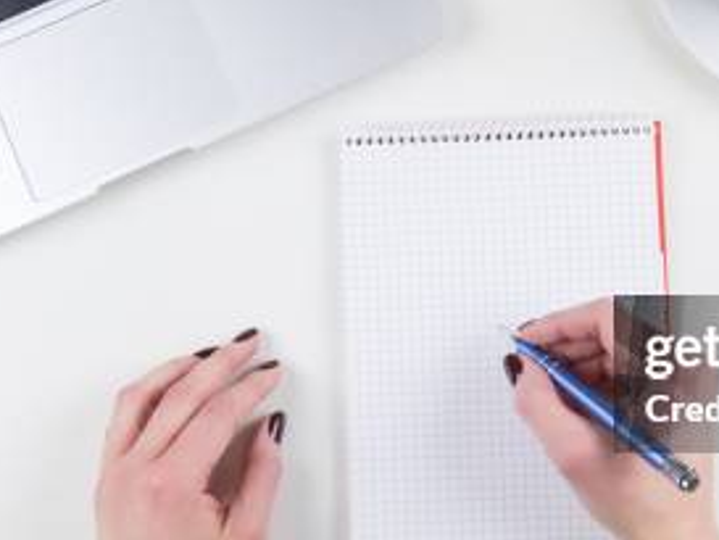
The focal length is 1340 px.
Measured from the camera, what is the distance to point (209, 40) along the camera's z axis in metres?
0.87

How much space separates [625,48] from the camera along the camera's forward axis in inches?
34.2

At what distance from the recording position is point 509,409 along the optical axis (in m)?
0.87

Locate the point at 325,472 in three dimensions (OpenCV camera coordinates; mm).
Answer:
(-22, 132, 886)

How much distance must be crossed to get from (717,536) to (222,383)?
33cm

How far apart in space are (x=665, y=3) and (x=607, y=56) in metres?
0.06

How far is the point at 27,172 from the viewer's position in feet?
2.90

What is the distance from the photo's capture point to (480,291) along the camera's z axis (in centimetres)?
87

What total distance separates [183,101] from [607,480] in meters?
0.36

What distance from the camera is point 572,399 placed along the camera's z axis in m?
0.83

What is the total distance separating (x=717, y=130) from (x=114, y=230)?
0.40m

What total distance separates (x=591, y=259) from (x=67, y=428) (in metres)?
0.36

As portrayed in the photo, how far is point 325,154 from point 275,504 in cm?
23

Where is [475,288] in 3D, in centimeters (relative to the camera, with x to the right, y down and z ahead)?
(8, 1, 88)

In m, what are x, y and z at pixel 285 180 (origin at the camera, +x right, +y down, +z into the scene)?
(-0.05, -0.06, 0.89)

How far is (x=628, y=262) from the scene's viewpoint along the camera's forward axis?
0.86 m

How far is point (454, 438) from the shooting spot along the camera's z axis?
874 mm

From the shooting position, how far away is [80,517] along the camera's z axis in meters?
0.91
